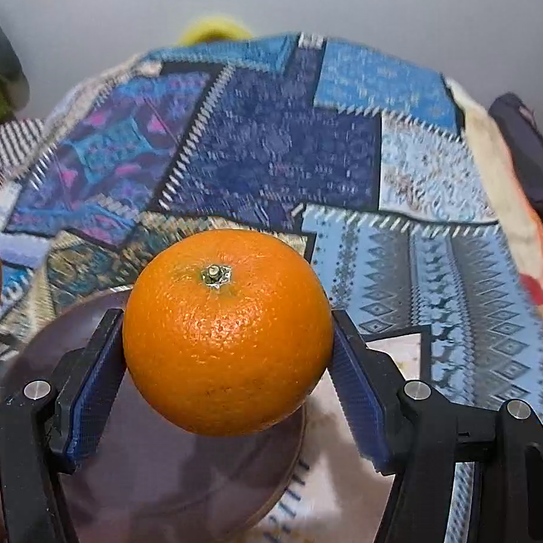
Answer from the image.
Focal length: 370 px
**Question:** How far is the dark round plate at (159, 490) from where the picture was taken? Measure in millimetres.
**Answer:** around 164 mm

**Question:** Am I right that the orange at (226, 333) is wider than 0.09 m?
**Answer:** no

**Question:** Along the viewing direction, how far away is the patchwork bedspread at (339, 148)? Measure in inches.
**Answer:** around 14.5 in

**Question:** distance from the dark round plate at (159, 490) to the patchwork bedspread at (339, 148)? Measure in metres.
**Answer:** around 0.344 m

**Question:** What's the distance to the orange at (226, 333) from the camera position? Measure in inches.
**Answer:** around 3.4 in

